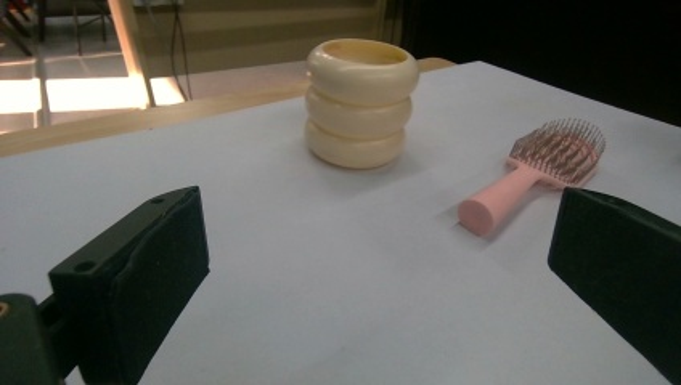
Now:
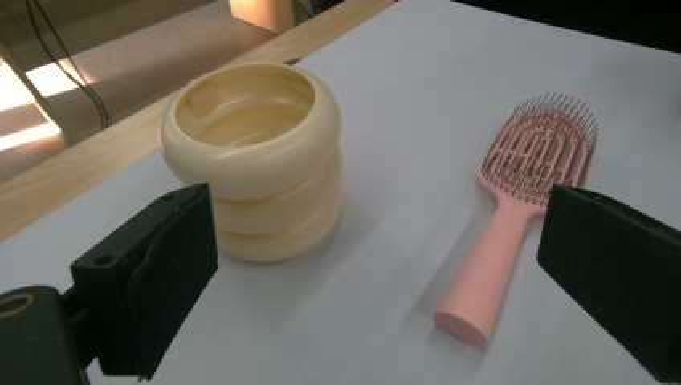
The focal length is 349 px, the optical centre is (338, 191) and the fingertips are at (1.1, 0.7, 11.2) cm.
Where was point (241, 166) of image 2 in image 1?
[353, 75]
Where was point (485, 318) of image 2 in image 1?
[498, 210]
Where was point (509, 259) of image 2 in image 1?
[518, 194]
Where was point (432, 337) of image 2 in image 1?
[453, 229]
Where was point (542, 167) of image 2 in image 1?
[554, 156]
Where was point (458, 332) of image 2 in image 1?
[474, 223]
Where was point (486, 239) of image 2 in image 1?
[504, 179]
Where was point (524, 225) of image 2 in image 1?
[534, 180]
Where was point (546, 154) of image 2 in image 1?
[560, 151]
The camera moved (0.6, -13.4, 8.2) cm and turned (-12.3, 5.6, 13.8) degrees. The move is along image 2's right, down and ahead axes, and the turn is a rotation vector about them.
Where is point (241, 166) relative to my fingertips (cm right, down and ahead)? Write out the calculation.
Same point in image 1: (353, 75)
Lens distortion: small
Without the rotation = (353, 75) rotated by (12.3, -5.6, -13.8) degrees = (278, -12)
Disparity in y = -12 - 166 = -178 px
Pixels from centre = -12 - 191 = -203 px
Depth = (focal length · move down - pixels from centre · move ahead) / disparity = (349 · (-13.4) - (-203) · 8.2) / (-178) = (-4676.6 - (-1664.6)) / (-178) = -3012 / (-178) = 16.9 cm
Right of the camera = (x - centre x) · depth / focal length = (241 - 338) · 16.9 / 349 = -4.7 cm
Down from the camera = (y - centre y) · depth / focal length = (166 - 191) · 16.9 / 349 = -1.2 cm
Offset = (right, down, depth) - fingertips = (-4.7, -1.2, 16.9) - (1.1, 0.7, 11.2) = (-5.8, -1.9, 5.7) cm
Would closing now pinch that exact spot? no
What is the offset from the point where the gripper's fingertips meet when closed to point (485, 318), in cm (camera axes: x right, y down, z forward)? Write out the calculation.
Same point in image 1: (498, 210)
Lens distortion: small
Without the rotation = (498, 210) rotated by (12.3, -5.6, -13.8) degrees = (453, 102)
Disparity in y = 102 - 318 = -216 px
Pixels from centre = 102 - 191 = -89 px
Depth = (focal length · move down - pixels from centre · move ahead) / disparity = (349 · (-13.4) - (-89) · 8.2) / (-216) = (-4676.6 - (-729.8)) / (-216) = -3946.8 / (-216) = 18.3 cm
Right of the camera = (x - centre x) · depth / focal length = (485 - 338) · 18.3 / 349 = 7.7 cm
Down from the camera = (y - centre y) · depth / focal length = (318 - 191) · 18.3 / 349 = 6.7 cm
Offset = (right, down, depth) - fingertips = (7.7, 6.7, 18.3) - (1.1, 0.7, 11.2) = (6.6, 6.0, 7.1) cm
Would closing now pinch that exact spot? no
